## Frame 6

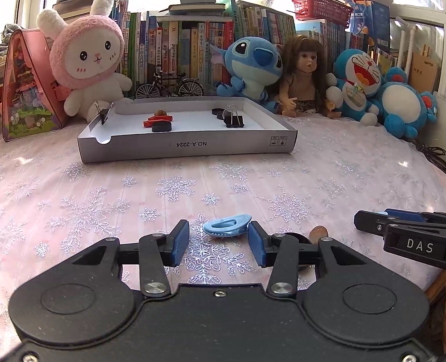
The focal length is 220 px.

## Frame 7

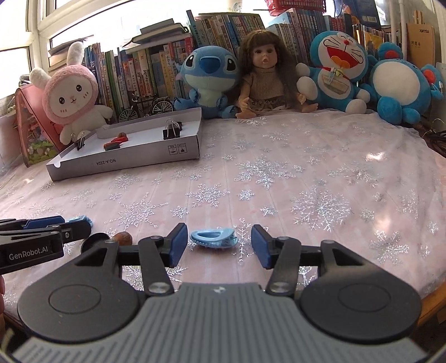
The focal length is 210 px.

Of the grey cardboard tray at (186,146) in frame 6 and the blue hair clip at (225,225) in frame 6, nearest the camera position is the blue hair clip.
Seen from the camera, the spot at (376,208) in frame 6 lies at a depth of 213mm.
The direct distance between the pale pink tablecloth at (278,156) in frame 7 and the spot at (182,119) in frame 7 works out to 290mm.
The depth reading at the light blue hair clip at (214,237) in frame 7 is 160mm.
